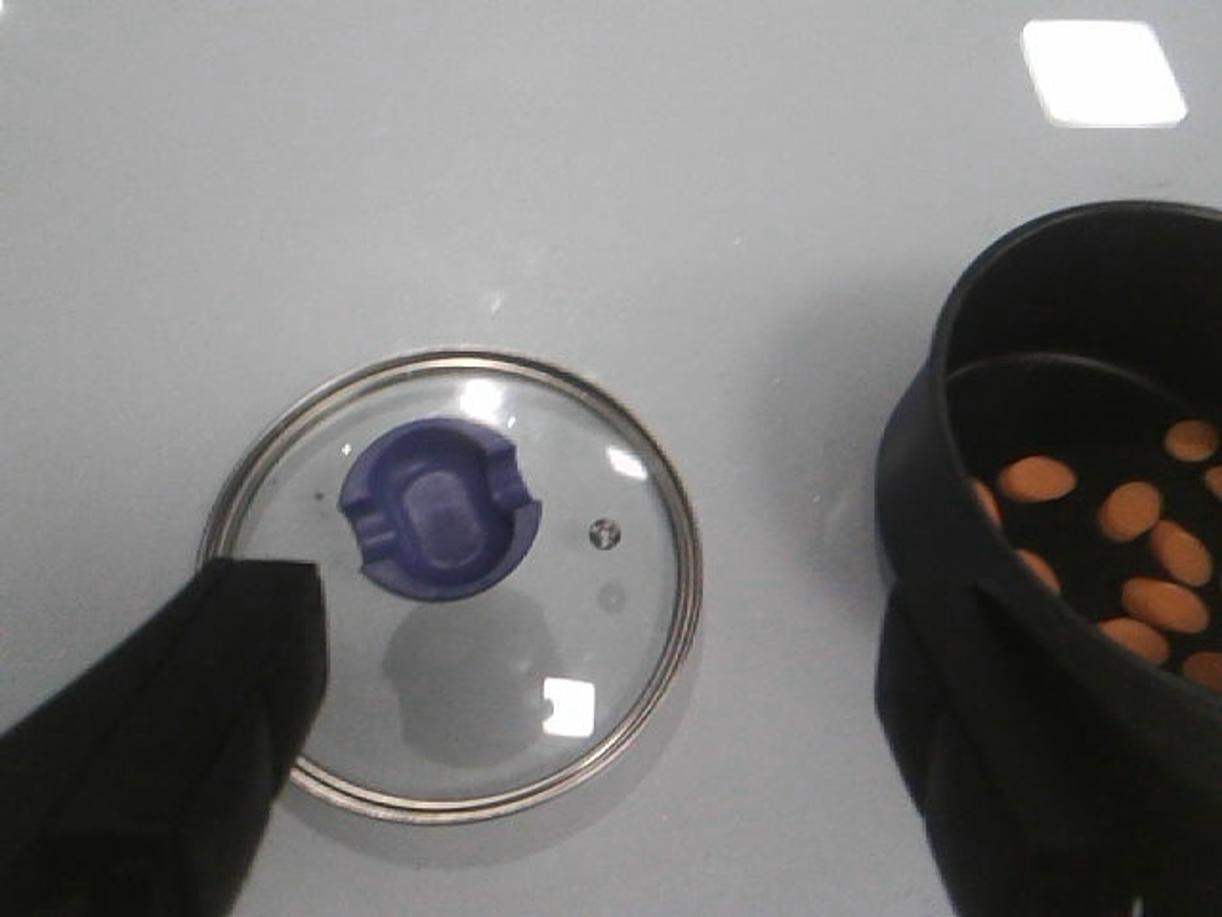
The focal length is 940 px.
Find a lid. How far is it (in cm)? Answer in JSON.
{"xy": [489, 516], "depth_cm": 28.9}
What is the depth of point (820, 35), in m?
0.469
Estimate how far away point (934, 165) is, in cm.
43.2
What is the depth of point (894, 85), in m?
0.455
